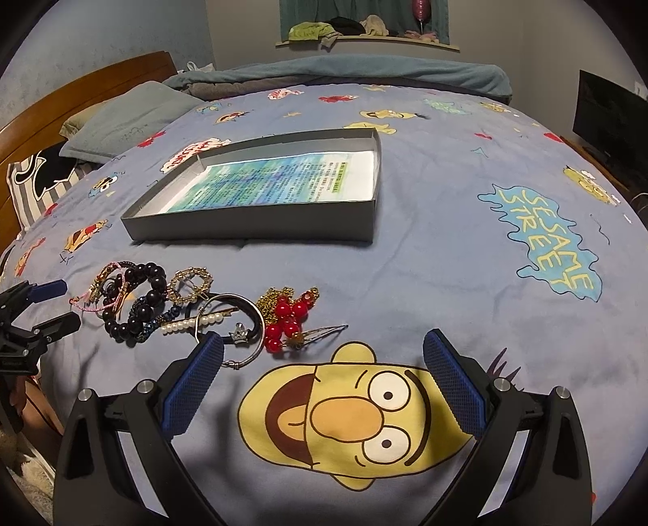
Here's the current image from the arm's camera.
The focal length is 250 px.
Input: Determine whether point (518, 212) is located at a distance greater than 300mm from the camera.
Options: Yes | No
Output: No
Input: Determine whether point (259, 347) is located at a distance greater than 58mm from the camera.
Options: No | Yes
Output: Yes
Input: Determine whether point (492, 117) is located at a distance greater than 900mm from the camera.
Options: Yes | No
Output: No
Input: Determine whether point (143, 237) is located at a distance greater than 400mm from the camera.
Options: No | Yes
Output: No
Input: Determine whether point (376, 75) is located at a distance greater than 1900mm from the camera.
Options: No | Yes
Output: No
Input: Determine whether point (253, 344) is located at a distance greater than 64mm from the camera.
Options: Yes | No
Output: Yes
